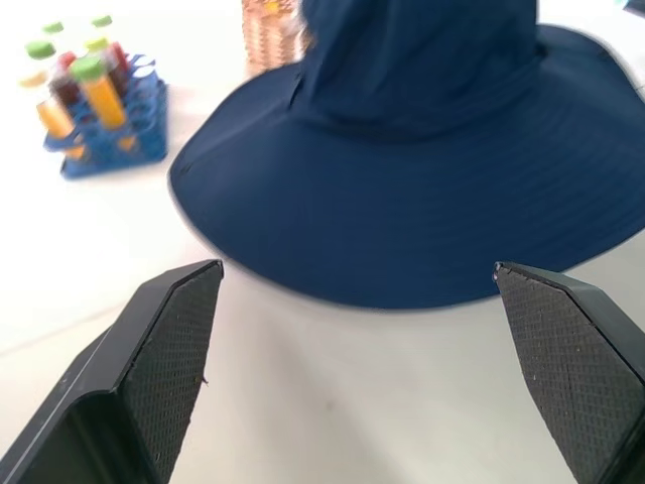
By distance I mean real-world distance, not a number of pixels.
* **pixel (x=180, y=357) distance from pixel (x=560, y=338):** 72 millimeters
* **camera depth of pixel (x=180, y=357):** 75 millimeters
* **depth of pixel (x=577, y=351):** 70 millimeters
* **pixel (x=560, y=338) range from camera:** 75 millimeters
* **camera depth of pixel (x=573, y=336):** 71 millimeters
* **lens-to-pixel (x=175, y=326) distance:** 73 millimeters
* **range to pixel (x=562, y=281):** 80 millimeters
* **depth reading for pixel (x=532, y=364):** 86 millimeters
